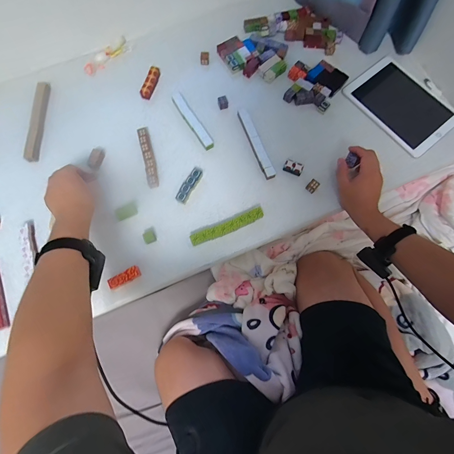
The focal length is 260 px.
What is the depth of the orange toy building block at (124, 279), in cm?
53.2
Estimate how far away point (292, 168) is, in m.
0.578
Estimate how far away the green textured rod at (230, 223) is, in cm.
55.6
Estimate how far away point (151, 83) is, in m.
0.637
